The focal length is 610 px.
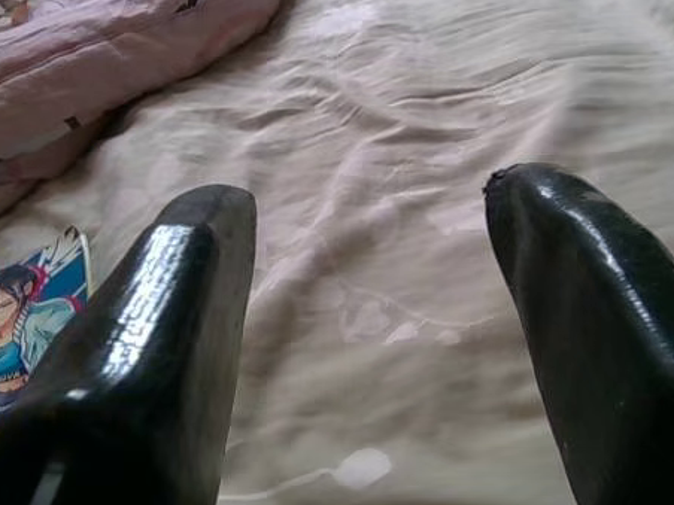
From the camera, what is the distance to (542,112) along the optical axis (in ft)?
1.183

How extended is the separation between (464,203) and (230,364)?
257 millimetres

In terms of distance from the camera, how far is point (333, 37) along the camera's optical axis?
0.516 meters

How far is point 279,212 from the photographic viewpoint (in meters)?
0.362

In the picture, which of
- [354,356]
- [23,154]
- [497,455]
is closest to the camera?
[497,455]

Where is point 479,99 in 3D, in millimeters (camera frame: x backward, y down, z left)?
(-390, -103, -95)

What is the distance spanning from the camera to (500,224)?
10.0cm

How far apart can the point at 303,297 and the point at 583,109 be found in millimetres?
205

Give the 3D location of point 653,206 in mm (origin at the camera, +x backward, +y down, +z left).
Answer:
(-285, -23, -155)

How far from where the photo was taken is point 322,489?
0.760 feet

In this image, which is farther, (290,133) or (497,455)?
(290,133)

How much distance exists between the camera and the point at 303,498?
23.2 cm

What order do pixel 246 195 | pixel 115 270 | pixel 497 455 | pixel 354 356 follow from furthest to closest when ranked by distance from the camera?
pixel 354 356 > pixel 497 455 > pixel 246 195 > pixel 115 270

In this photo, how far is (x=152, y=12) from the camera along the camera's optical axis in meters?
0.494

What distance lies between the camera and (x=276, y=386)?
270 mm

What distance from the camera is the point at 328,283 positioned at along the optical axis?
30.6 cm

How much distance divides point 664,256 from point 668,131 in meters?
0.300

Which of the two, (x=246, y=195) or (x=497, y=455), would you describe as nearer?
(x=246, y=195)

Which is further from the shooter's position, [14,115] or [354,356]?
[14,115]

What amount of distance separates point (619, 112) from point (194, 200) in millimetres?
328

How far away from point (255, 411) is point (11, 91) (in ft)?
1.087

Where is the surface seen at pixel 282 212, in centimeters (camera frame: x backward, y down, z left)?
(-36.1, -2.5, 3.2)
